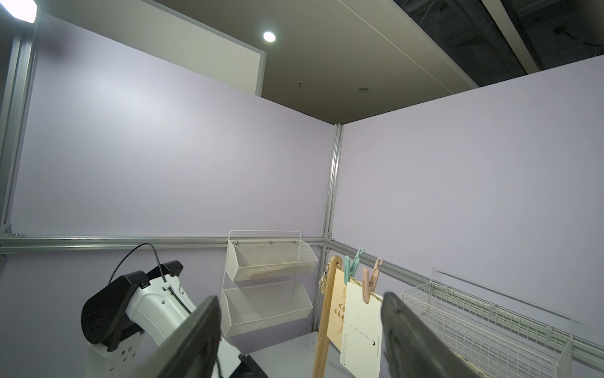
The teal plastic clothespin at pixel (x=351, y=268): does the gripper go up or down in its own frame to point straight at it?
down
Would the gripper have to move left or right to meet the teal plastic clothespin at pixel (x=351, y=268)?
right
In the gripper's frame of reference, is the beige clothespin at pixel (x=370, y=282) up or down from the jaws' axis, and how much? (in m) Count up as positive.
-0.246
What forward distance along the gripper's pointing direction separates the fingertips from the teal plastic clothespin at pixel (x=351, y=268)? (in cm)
27.6
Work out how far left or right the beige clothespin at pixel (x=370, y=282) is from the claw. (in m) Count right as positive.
+0.133
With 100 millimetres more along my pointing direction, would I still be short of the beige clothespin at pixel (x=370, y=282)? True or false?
true
